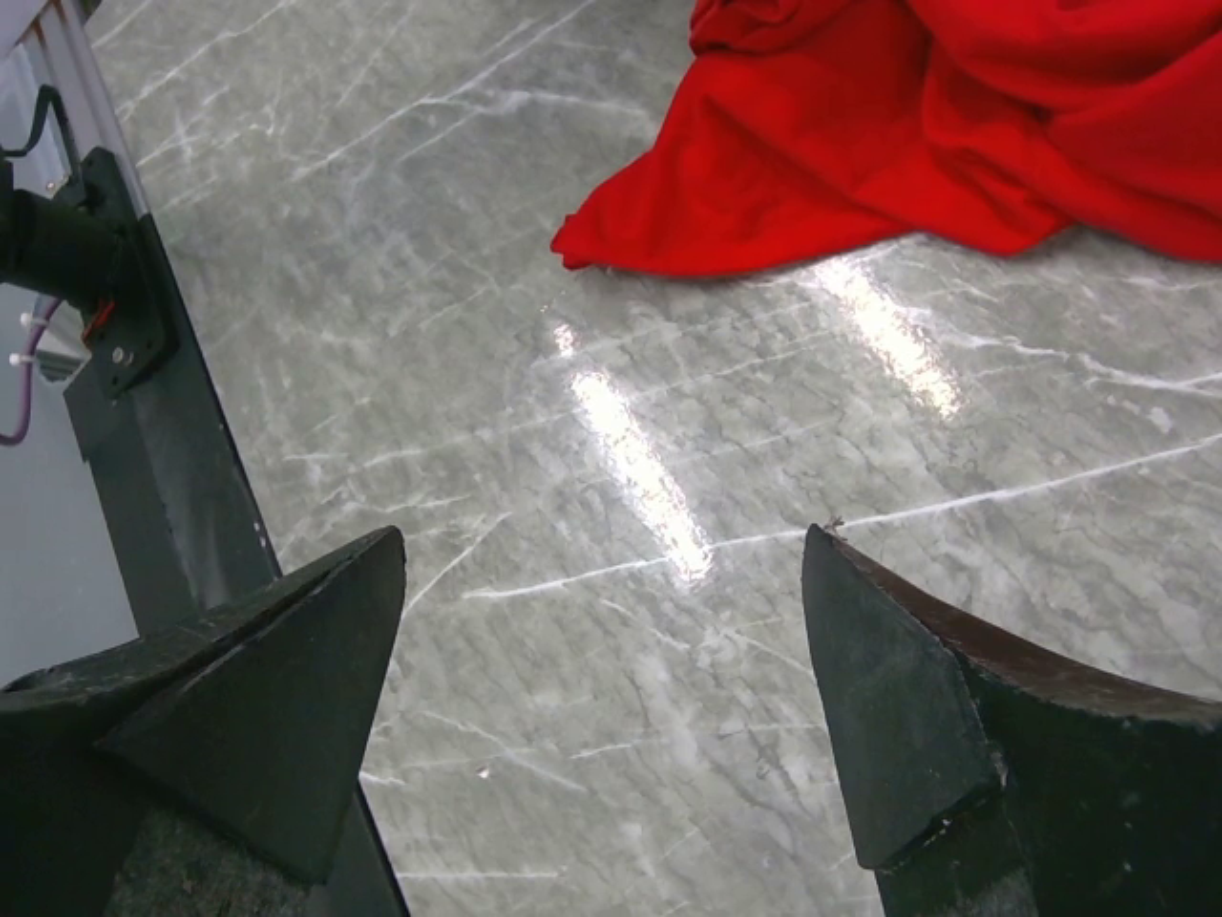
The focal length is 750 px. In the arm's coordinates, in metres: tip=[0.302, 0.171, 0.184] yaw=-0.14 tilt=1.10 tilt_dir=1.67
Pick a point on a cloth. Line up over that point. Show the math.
Cloth: pixel (833, 125)
Going straight down, the gripper lands at: (798, 566)
Gap right in the picture ≈ 0.026 m
Gap up in the picture ≈ 0.170 m
Picture right, in the arm's axes = (cos(yaw), sin(yaw)) = (cos(-0.14), sin(-0.14)) = (0.990, -0.140)
Picture up, in the arm's axes = (-sin(yaw), cos(yaw)) = (0.140, 0.990)
Move = gap right · picture right + gap up · picture up = 0.026 · (0.990, -0.140) + 0.170 · (0.140, 0.990) = (0.050, 0.165) m
New position = tip + move = (0.302, 0.171) + (0.050, 0.165) = (0.352, 0.336) m
Distance to move = √(0.050² + 0.165²) = 0.172 m
Lined up before the move (within 0.02 m)? 0.172 ≥ 0.02, so no
